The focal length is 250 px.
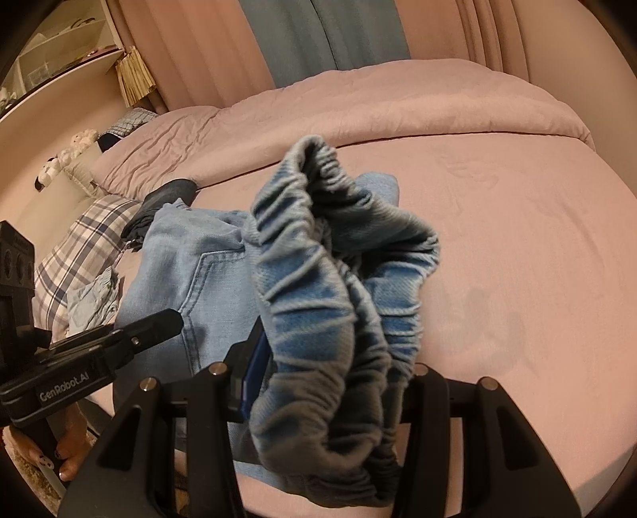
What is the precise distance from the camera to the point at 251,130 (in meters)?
0.687

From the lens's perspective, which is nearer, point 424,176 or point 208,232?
point 208,232

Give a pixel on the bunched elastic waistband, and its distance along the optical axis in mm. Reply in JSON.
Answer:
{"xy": [319, 279], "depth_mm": 70}

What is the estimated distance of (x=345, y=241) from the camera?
9.9 cm

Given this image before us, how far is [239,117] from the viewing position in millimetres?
940

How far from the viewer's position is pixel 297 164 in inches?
2.98

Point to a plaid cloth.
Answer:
(80, 247)

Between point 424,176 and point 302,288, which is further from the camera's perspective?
point 424,176

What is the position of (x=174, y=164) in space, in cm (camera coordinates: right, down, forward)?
(-59.3, -39.3, 82.0)

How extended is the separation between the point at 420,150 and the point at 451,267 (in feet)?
0.979

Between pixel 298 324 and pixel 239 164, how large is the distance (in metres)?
0.642

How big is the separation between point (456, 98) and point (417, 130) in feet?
0.463

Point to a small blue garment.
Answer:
(94,303)

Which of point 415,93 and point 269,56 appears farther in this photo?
point 269,56

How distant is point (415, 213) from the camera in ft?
1.087

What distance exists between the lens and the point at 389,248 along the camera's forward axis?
0.341 ft

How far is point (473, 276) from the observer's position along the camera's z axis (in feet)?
0.784

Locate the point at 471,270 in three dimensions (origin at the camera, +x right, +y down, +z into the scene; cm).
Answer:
(17.5, 1.1, 24.5)

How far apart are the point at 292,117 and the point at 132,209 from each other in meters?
0.663

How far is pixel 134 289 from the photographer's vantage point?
169mm
